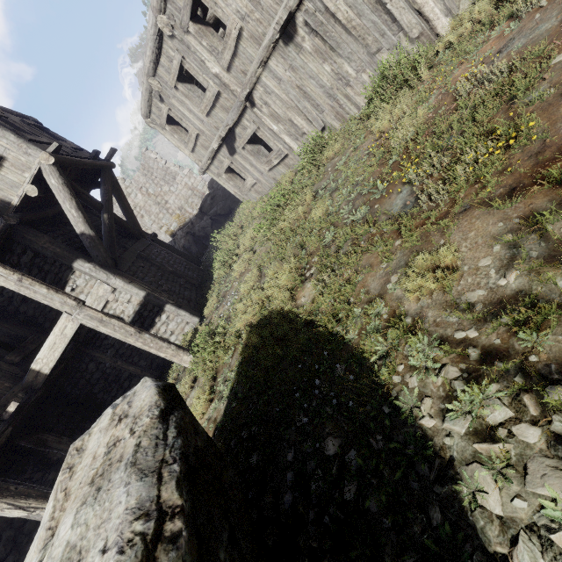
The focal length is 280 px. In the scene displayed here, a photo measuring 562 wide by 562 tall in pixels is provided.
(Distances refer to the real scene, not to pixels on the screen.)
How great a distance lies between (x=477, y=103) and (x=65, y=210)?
31.5 feet

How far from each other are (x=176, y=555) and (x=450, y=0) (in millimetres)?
8562

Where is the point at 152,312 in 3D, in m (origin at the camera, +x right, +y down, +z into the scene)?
(-4.23, 1.03, 9.25)

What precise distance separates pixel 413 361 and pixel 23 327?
10527mm

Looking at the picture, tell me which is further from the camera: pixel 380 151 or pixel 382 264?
pixel 380 151

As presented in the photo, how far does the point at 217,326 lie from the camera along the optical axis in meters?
7.04

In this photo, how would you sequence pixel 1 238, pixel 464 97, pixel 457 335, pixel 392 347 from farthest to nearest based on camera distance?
pixel 1 238
pixel 464 97
pixel 392 347
pixel 457 335

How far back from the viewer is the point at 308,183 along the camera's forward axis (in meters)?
7.31

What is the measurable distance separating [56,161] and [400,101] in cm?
854

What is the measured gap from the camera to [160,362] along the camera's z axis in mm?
9922

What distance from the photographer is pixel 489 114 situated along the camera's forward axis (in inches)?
128

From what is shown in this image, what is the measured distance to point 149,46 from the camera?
8.27 m

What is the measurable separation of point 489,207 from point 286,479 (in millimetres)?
3318

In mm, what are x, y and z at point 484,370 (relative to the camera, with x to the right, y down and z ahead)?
(1430, 627, 1977)

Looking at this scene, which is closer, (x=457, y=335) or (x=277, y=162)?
(x=457, y=335)

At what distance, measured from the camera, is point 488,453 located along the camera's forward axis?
5.60ft

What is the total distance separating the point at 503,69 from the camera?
3.35m

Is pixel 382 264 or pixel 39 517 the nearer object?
pixel 382 264

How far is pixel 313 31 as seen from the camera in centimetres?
616

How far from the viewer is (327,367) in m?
3.21

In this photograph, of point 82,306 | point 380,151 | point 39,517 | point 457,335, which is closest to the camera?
point 457,335

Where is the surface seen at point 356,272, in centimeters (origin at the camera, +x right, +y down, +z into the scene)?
(102, -11, 379)

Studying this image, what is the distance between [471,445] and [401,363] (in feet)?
2.57
